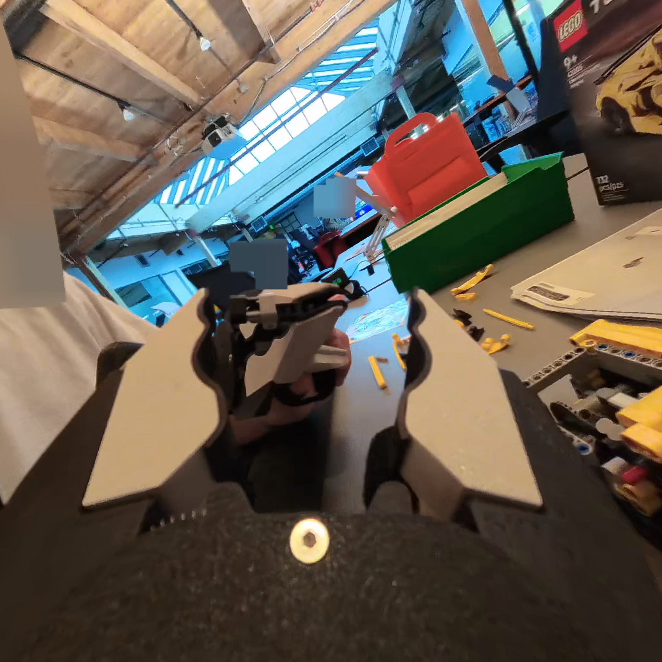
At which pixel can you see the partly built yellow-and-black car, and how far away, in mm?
(631, 414), 139 mm

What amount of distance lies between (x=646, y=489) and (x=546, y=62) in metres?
1.656

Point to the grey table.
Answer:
(504, 293)

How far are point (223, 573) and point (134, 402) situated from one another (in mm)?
47

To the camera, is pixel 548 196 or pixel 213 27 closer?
pixel 548 196

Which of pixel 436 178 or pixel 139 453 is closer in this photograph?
pixel 139 453

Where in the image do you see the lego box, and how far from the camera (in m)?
(631, 76), 0.367 m

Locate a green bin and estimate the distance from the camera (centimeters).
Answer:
(478, 228), 51.2 centimeters

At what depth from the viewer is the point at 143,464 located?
0.209 feet

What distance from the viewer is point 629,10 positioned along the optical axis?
0.339 metres

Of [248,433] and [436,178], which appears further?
[436,178]

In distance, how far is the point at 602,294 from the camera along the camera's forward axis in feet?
1.022

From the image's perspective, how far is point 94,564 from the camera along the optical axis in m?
0.050

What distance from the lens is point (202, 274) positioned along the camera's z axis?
48.02 inches

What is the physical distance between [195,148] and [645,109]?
5255 millimetres

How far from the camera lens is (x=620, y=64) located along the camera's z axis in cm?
37.0

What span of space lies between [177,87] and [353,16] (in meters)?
2.571

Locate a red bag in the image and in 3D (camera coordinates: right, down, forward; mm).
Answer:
(425,170), at (289, -500, 997)

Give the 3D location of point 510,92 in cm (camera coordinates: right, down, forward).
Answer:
(165.0, -221.8, 298.5)

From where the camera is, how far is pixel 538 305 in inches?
13.84

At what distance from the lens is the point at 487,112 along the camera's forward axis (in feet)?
11.964

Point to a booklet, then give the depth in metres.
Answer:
(614, 269), 0.337 metres

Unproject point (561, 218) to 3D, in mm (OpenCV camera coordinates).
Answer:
(351, -173, 504)
